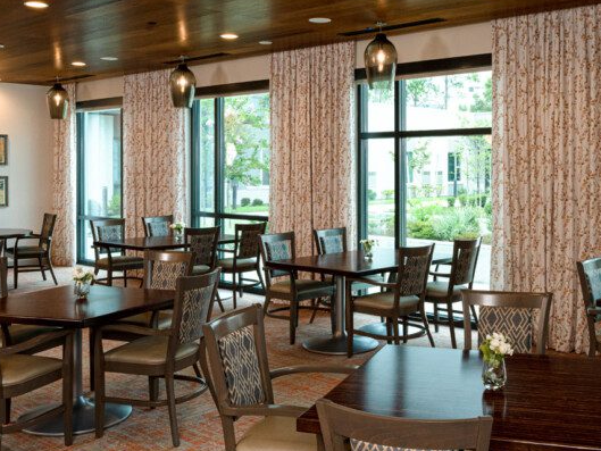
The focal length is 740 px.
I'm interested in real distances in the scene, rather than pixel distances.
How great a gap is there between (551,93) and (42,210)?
8.73m

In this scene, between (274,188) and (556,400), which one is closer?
(556,400)

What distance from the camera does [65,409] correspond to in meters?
4.51

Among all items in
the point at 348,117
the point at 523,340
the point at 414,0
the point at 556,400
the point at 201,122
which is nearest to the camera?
the point at 556,400

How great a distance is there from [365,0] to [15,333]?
3608mm

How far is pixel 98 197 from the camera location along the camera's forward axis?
39.6 ft

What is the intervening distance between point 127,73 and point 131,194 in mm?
1701

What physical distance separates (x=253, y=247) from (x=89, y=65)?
357cm

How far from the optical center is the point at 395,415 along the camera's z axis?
2.58 m

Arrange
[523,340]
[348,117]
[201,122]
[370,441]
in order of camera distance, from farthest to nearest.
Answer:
[201,122], [348,117], [523,340], [370,441]

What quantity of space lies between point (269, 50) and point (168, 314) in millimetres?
3768

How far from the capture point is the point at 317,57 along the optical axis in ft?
26.6

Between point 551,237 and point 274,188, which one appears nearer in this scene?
point 551,237

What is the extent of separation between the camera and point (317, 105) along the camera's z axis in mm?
8142

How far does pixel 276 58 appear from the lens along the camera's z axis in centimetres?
852

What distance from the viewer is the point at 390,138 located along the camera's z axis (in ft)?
25.6

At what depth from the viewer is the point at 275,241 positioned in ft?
23.5

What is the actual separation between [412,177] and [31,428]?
4.44 metres

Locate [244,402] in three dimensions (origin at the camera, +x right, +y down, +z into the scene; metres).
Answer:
(-0.23, 0.76, 3.21)

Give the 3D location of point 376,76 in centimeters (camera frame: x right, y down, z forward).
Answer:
(56, -110, 538)

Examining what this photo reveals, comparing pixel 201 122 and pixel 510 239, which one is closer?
pixel 510 239

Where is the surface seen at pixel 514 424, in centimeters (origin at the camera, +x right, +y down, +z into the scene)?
(72, 67, 243)

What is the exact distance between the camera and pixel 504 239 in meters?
6.54
